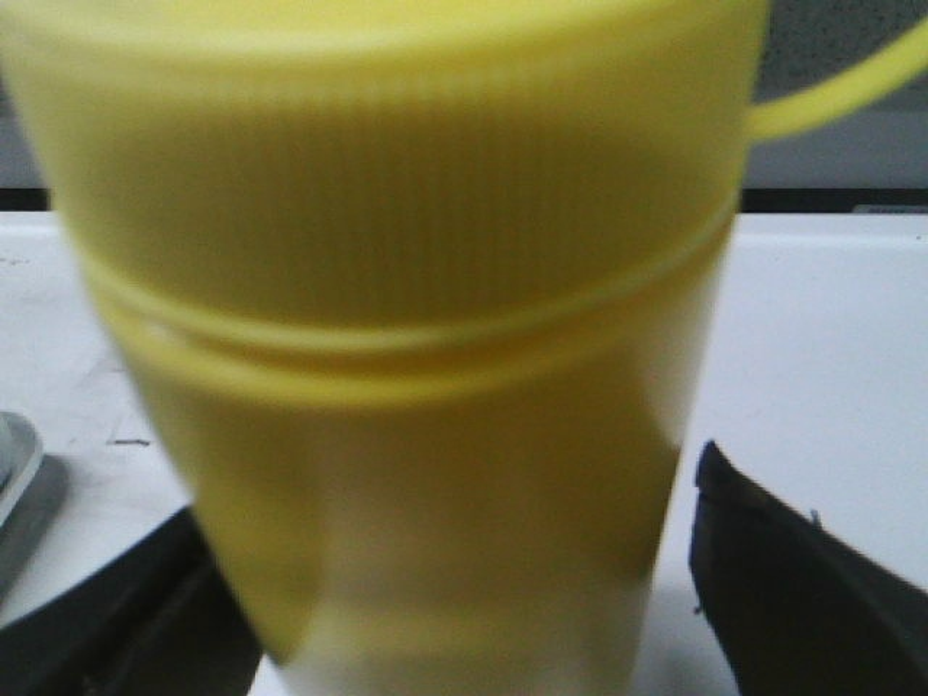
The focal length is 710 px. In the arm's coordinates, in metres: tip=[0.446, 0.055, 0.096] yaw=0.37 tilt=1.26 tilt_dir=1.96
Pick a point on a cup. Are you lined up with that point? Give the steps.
Cup: at (398, 242)
Spot straight below the gripper: (478, 527)
Gap right in the image: about -0.006 m
Gap up in the image: about -0.002 m
Image right, in the arm's axes = (cos(yaw), sin(yaw)) = (cos(0.37), sin(0.37)) = (0.932, 0.362)
Image up, in the arm's axes = (-sin(yaw), cos(yaw)) = (-0.362, 0.932)
Move = gap right * image right + gap up * image up = -0.006 * (0.932, 0.362) + (-0.002) * (-0.362, 0.932) = (-0.005, -0.004) m
Goal = tip + move = (0.446, 0.055) + (-0.005, -0.004) = (0.441, 0.051) m
Distance to move = sqrt((-0.005)^2 + (-0.004)^2) = 0.006 m
Lined up (within 0.02 m)? 0.006 < 0.02, so yes
